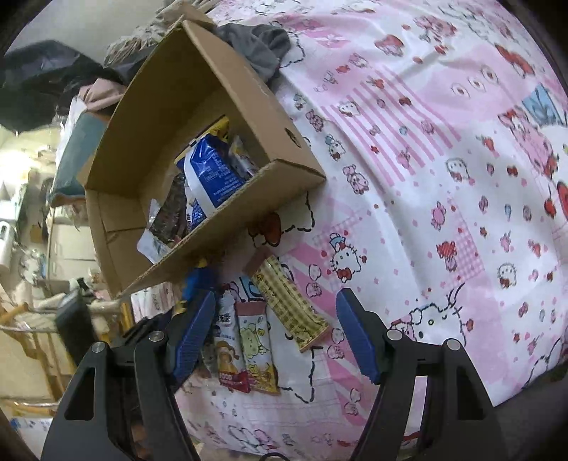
The point at (x=111, y=208) appears at a camera distance of 27 cm.
The camera depth at the point at (x=248, y=353) is 19 cm.
The point at (x=324, y=54) lies at roughly 17 cm from the camera.
